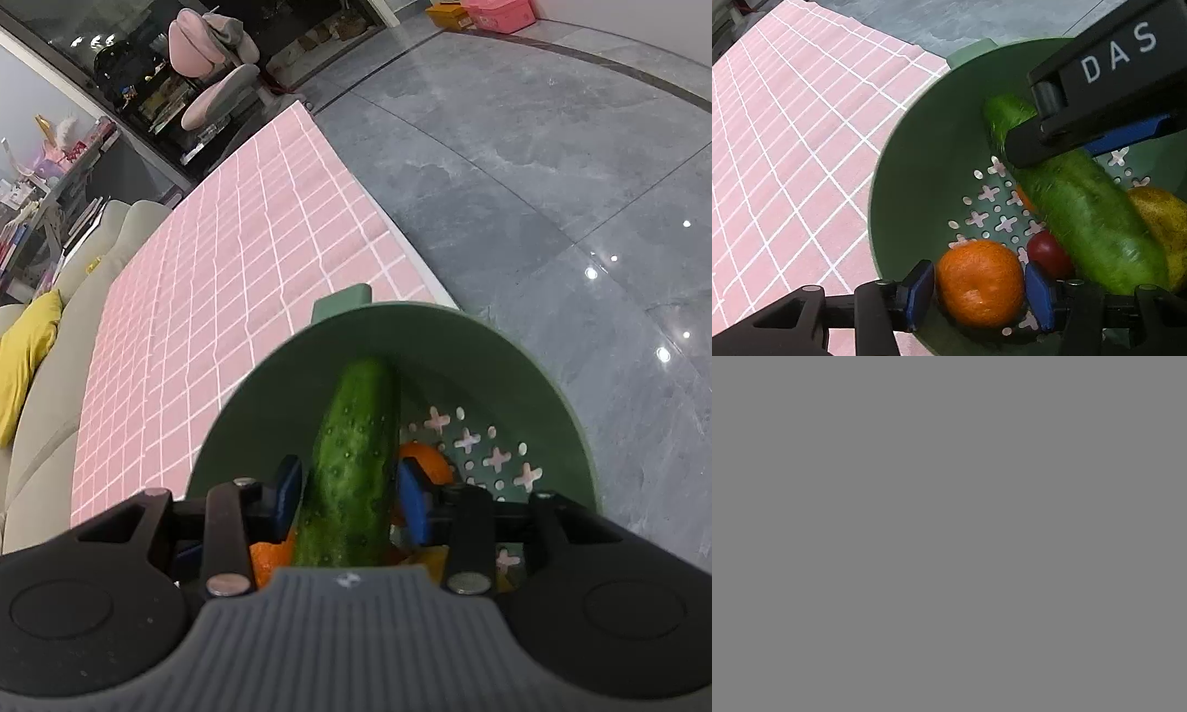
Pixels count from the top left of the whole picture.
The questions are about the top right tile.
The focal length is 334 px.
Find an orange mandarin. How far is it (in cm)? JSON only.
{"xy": [979, 283], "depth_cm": 13.8}
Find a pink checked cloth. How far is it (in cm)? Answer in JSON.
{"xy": [755, 142], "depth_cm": 34.0}
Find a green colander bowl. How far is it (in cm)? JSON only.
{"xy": [906, 178], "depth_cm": 18.1}
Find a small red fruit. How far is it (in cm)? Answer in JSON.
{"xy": [1046, 251], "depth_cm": 18.1}
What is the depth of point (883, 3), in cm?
123.8
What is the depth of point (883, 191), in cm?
16.6
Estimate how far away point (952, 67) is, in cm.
19.0
